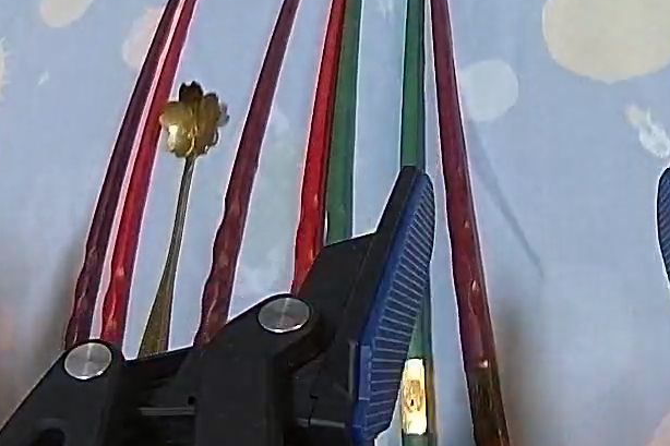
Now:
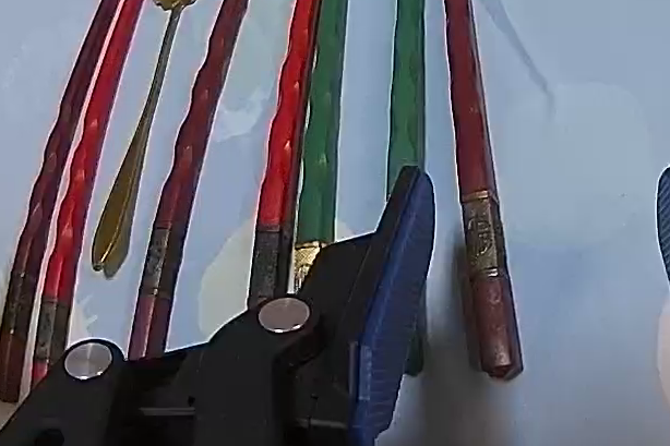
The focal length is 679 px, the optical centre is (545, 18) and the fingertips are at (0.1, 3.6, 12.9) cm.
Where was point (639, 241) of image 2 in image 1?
[621, 402]
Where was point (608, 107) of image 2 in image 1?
[594, 286]
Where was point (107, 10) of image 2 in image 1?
[123, 148]
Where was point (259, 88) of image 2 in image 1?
[275, 248]
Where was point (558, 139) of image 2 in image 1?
[550, 316]
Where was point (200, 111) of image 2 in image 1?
[221, 268]
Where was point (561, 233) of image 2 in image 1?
[552, 398]
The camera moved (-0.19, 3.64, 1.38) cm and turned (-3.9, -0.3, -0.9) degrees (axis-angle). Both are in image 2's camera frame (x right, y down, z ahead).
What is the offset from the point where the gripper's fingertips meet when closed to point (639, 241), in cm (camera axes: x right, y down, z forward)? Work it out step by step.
Match in image 1: (621, 402)
Lens distortion: too large to triangulate
Estimated depth ≈ 13.4 cm
Right of the camera ≈ 2.0 cm
Down from the camera ≈ 4.6 cm
Offset = (right, down, depth) - fingertips = (2.0, 4.6, 13.4) - (0.1, 3.6, 12.9) = (1.9, 1.0, 0.5) cm
Would the fingertips close on that exact spot? maybe
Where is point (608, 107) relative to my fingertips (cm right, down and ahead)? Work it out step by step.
Match in image 1: (594, 286)
Lens distortion: too large to triangulate
Estimated depth ≈ 15.6 cm
Right of the camera = (x - centre x) × depth / focal length = (608 - 545) × 15.6 / 679 = 1.4 cm
Down from the camera = (y - centre y) × depth / focal length = (107 - 18) × 15.6 / 679 = 2.0 cm
Offset = (right, down, depth) - fingertips = (1.4, 2.0, 15.6) - (0.1, 3.6, 12.9) = (1.3, -1.6, 2.7) cm
Would the fingertips close on that exact spot? no
